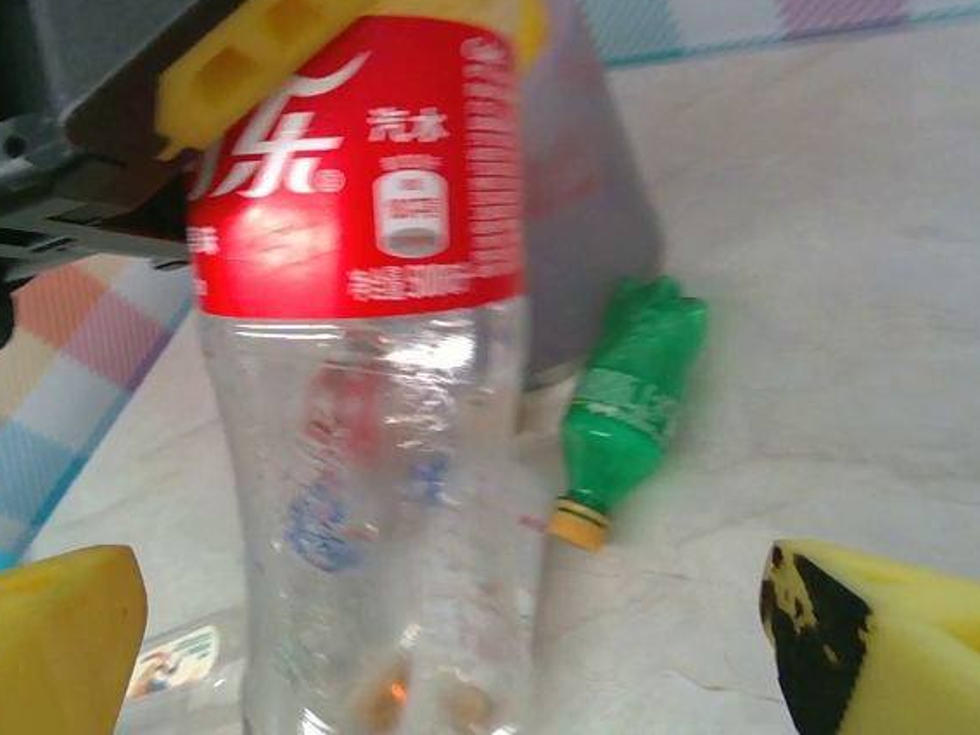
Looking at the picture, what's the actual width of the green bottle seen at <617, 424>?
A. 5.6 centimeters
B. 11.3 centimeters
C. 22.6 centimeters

A

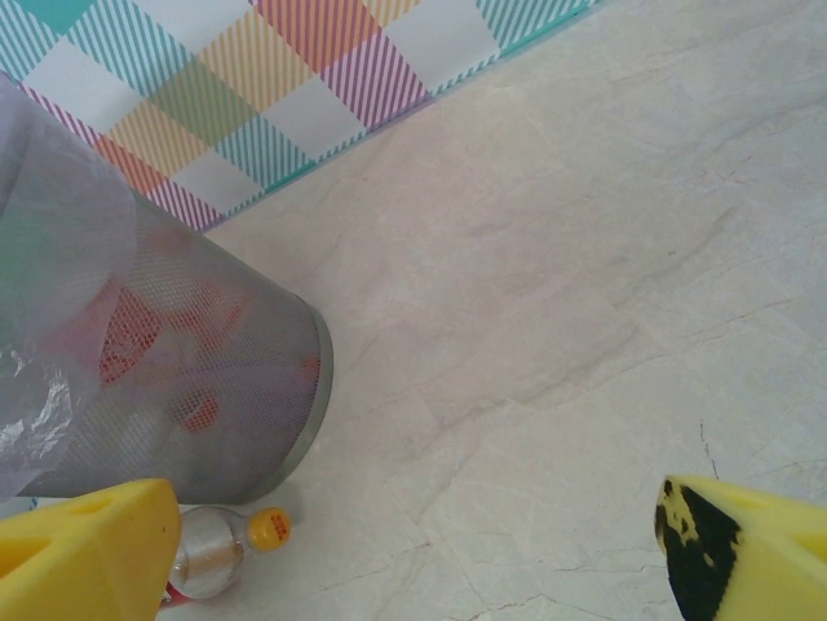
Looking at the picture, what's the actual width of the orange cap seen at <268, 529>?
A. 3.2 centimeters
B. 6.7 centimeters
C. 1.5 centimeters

A

